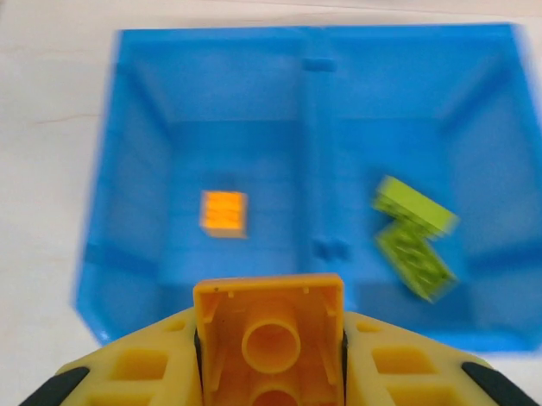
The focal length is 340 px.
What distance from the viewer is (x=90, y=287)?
0.20 meters

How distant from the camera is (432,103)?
33.2cm

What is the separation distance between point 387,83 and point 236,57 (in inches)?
5.41

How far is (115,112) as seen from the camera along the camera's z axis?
0.24 m

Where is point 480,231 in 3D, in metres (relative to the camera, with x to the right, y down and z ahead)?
(0.177, 0.024, 0.285)

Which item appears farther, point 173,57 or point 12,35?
point 12,35

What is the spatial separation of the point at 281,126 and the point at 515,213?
216mm

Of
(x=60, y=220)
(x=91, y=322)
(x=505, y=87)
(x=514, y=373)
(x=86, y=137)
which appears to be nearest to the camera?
(x=91, y=322)

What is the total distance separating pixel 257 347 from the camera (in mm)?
72

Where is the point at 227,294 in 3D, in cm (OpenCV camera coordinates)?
(-0.9, 1.9, 7.2)

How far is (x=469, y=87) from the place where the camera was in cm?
29.7

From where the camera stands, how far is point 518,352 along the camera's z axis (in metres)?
0.24

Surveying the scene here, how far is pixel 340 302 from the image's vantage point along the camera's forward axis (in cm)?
7.1

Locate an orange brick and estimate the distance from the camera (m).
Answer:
(269,319), 0.068 m

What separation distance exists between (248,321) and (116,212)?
188 mm

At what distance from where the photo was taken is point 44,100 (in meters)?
0.37

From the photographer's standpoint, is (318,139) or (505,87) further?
(505,87)

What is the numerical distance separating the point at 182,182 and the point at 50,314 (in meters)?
0.17
